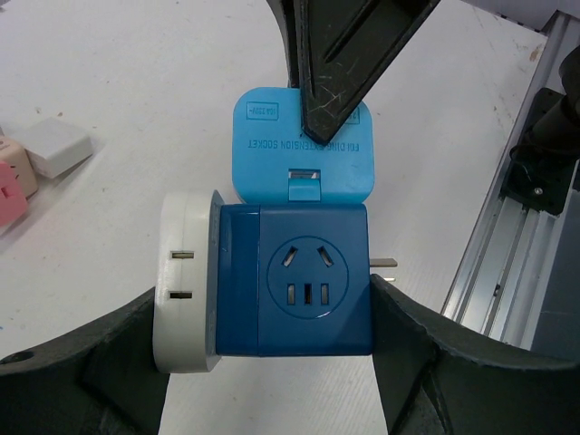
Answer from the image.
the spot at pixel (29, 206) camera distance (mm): 369
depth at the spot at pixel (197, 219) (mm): 115
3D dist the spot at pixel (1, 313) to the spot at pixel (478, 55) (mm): 677
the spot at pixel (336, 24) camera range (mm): 155
